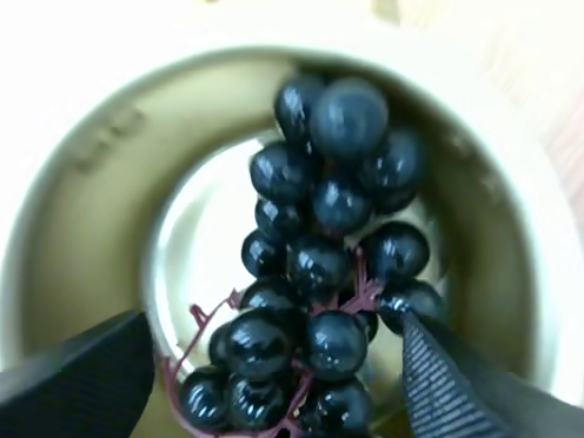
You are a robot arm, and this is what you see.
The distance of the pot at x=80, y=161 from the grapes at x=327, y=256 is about 7.9 centimetres.
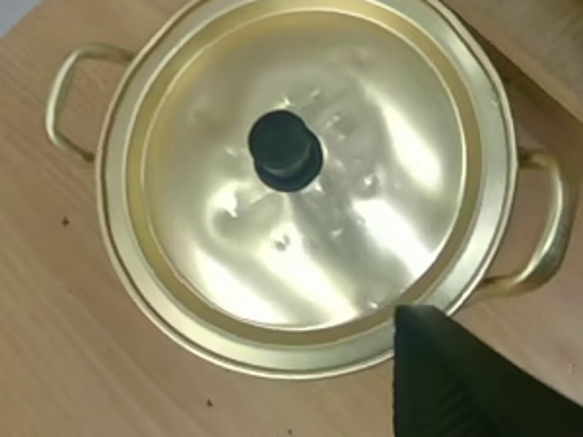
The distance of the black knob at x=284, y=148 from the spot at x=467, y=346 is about 18.1 centimetres.
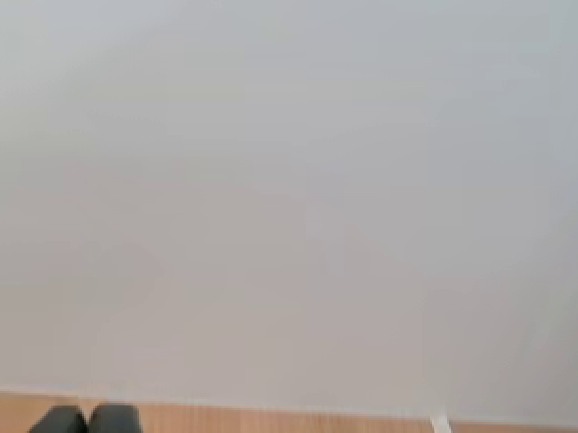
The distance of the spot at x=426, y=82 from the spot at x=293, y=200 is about 10.8 centimetres.
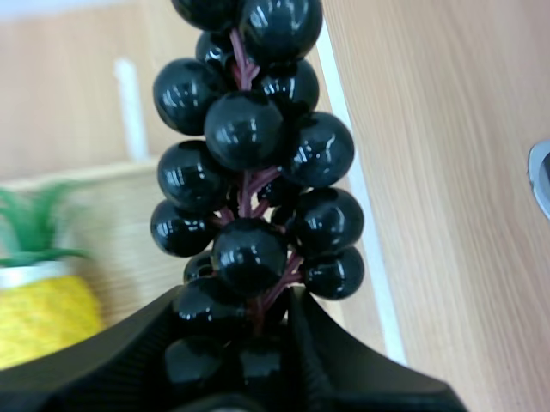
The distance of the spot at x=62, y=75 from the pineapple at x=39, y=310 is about 19.6 centimetres.
